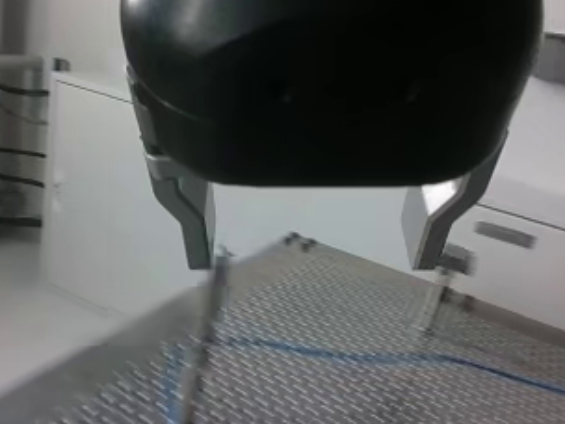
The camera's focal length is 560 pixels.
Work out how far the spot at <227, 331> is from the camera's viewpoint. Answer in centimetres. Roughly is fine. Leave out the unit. 58
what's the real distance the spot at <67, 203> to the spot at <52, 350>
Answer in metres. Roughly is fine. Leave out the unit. 0.45
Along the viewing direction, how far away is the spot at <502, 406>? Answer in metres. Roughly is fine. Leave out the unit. 0.55
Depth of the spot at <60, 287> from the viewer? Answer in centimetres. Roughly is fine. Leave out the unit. 184
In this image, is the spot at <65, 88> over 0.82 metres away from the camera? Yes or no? Yes.
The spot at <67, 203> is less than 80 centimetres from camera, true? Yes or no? No.
